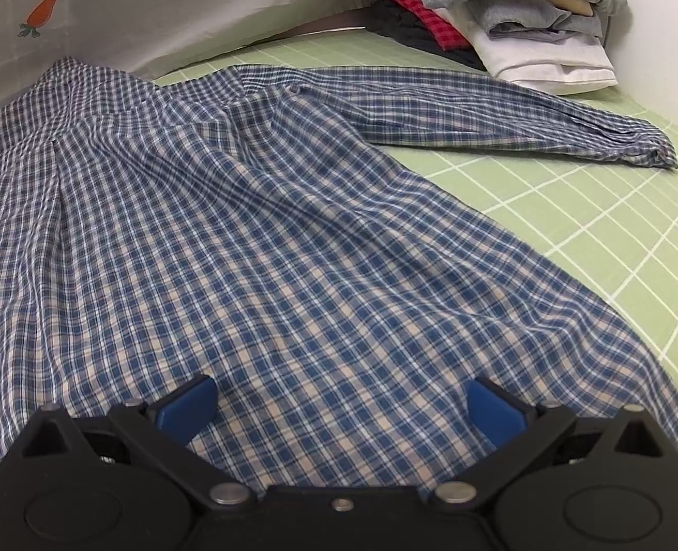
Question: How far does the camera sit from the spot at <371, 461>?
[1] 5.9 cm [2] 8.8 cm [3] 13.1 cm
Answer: [3] 13.1 cm

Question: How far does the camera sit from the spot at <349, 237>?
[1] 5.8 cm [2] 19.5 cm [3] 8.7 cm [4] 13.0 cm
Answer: [2] 19.5 cm

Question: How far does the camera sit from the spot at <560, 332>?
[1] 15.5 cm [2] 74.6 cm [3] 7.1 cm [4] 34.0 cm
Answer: [1] 15.5 cm

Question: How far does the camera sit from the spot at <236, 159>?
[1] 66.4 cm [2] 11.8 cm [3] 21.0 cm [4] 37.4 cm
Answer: [3] 21.0 cm

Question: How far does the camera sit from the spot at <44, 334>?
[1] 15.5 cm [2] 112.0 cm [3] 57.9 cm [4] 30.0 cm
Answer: [1] 15.5 cm

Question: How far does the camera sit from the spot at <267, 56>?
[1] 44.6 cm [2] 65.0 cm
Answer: [1] 44.6 cm

